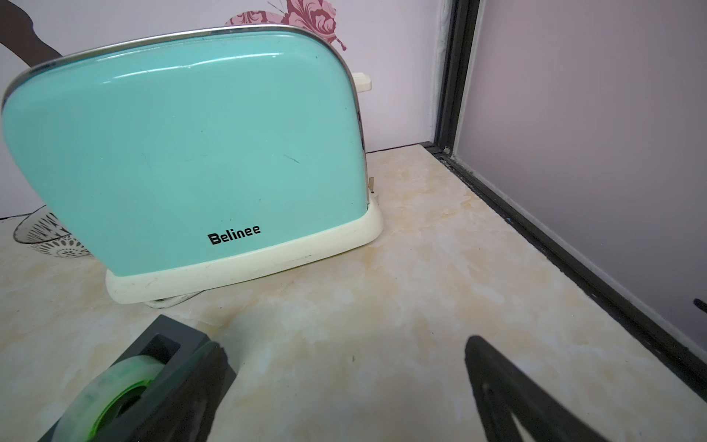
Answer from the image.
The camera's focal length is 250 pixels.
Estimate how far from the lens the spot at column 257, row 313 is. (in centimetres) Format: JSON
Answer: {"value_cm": 23.1}
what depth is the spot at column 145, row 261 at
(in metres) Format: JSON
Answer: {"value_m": 0.221}
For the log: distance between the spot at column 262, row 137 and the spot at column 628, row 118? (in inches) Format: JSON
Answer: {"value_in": 13.1}
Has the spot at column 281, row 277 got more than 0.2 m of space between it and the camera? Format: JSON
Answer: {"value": true}
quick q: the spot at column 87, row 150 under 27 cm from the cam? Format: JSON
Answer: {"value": true}
